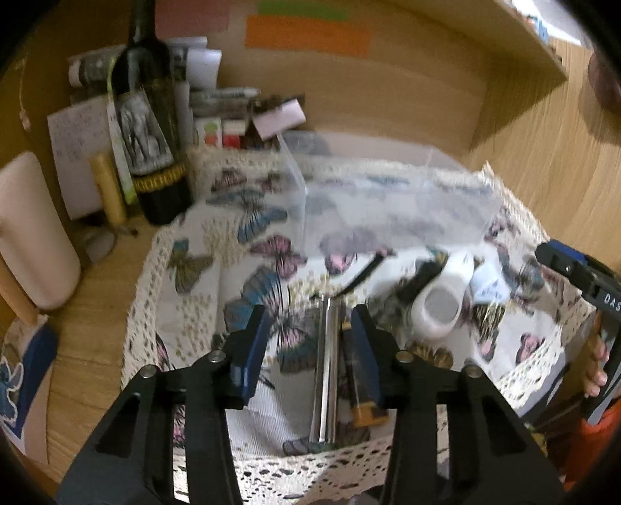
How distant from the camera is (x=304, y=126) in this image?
383mm

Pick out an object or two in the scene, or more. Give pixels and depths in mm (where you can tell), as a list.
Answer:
- butterfly cloth (217, 279): 186 mm
- small white jar (442, 307): 154 mm
- clear plastic box (388, 194)
- thin black stick (363, 272): 212 mm
- shiny metal tube (326, 361): 141 mm
- desk (93, 349)

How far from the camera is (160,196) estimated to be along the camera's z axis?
0.220 metres

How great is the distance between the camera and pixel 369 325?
9.6cm

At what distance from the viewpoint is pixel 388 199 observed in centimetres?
18.8

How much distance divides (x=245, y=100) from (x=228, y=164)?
8.8 cm

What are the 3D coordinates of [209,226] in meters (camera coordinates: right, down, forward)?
(-0.106, -0.025, 0.235)

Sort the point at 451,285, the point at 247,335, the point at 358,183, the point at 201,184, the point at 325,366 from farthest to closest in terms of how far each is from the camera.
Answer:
the point at 358,183
the point at 201,184
the point at 451,285
the point at 325,366
the point at 247,335

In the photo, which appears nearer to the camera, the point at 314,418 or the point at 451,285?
the point at 314,418

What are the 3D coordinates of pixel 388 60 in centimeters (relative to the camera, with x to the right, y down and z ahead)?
(14.1, -34.4, 31.0)

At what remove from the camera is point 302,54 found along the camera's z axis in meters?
0.291

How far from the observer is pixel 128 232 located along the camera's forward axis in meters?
0.229

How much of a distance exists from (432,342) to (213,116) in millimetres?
333

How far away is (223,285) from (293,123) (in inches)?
9.87

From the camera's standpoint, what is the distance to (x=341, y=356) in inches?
5.92

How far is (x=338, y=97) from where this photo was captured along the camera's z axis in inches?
14.03

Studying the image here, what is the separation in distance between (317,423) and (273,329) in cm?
7.5

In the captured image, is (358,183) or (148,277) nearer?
(148,277)
